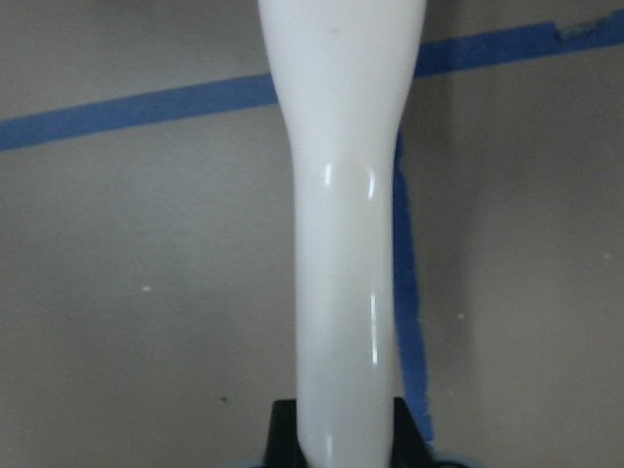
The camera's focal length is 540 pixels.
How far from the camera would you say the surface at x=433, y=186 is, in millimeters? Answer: 185
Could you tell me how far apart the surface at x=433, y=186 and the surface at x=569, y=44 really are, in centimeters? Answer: 5.9
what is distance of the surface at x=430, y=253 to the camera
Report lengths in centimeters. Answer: 19.4
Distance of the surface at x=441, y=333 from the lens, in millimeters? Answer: 205
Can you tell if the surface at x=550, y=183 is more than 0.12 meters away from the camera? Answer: yes
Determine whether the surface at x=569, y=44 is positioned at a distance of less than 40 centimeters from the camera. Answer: yes
